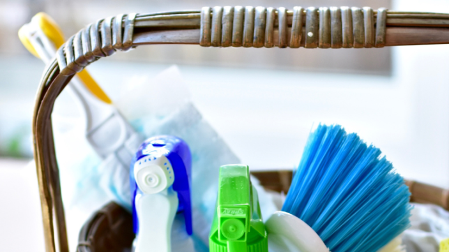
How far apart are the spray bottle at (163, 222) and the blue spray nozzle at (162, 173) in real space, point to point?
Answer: Around 3.2 centimeters
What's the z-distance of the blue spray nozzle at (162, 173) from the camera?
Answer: Around 59.5 centimeters
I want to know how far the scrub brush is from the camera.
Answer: Around 61.4 centimeters
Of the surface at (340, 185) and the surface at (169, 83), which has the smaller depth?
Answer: The surface at (340, 185)
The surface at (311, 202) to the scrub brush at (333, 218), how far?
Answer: Around 1.9 centimeters
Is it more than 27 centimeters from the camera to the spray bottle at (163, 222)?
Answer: Yep
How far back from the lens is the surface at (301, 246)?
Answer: Around 58.2 centimeters
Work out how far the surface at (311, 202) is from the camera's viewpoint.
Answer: Around 61.5 centimeters
